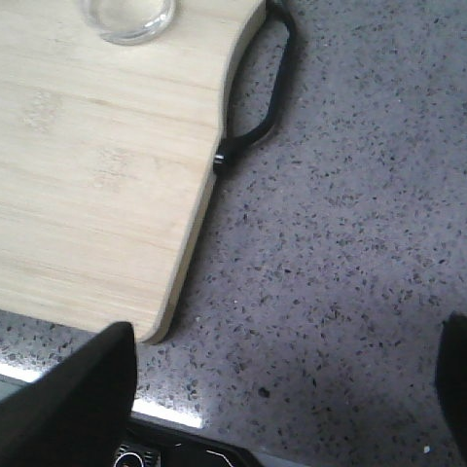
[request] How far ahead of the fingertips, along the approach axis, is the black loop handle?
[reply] approx. 4.7 inches
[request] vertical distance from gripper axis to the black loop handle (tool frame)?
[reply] 1.1 inches up
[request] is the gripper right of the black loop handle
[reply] yes
